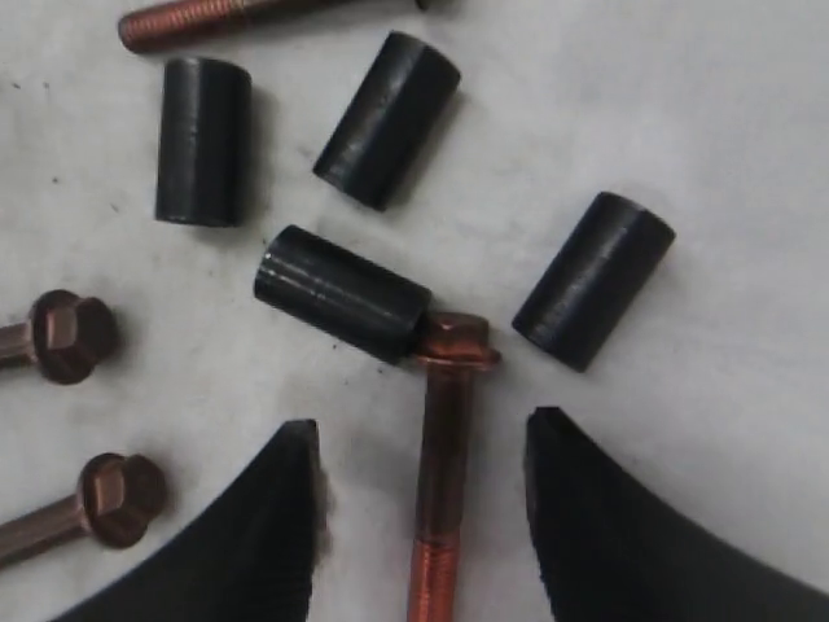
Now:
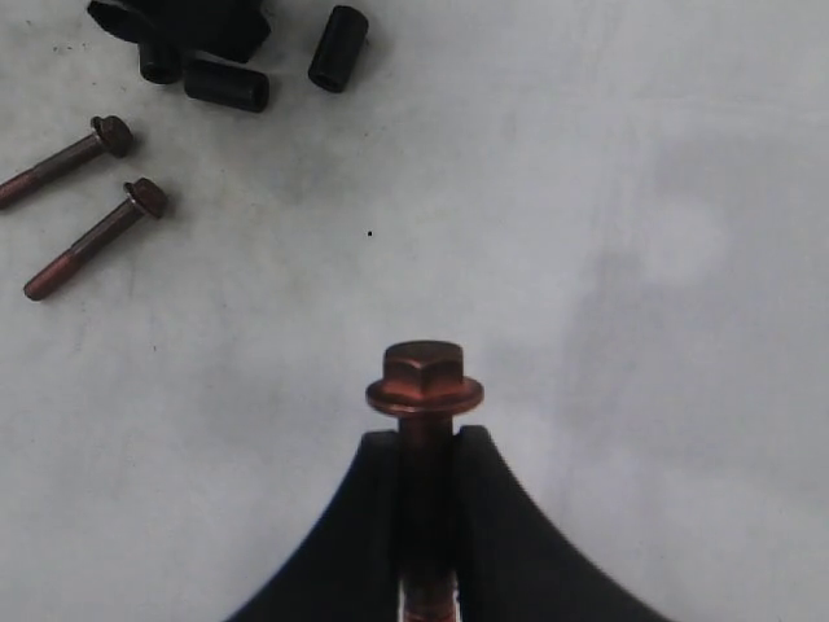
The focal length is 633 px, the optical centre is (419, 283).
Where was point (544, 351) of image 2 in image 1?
out of view
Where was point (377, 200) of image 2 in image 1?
out of view
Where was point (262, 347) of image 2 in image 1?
out of view
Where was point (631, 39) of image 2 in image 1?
out of view
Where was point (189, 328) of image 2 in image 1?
out of view
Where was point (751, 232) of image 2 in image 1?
out of view
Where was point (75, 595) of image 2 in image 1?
out of view
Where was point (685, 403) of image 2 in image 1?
out of view
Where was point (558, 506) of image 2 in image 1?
out of view
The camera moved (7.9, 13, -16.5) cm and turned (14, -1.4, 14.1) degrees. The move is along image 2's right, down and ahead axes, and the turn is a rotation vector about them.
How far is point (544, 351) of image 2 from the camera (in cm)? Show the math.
In image 1: out of view, so can't triangulate
Estimated depth ≈ 26.2 cm
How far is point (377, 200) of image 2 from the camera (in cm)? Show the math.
In image 1: out of view, so can't triangulate
Estimated depth ≈ 28.0 cm
